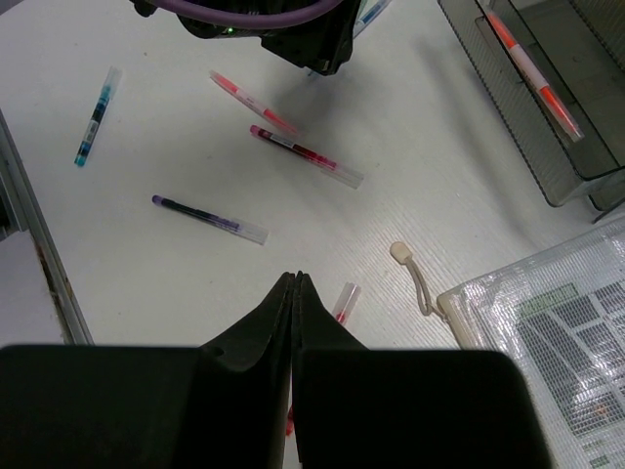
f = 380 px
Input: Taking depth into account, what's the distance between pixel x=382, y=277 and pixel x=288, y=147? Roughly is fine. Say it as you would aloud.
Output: seventeen centimetres
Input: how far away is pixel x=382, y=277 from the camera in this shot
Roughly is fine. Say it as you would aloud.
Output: thirty-five centimetres
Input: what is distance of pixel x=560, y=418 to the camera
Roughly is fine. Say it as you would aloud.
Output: twenty-nine centimetres
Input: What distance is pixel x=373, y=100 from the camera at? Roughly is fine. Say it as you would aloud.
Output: forty-two centimetres
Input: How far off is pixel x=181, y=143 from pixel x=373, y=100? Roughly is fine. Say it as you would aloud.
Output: twenty-three centimetres
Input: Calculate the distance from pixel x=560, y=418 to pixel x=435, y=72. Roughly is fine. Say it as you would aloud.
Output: thirty-five centimetres
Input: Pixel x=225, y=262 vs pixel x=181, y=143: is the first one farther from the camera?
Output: no
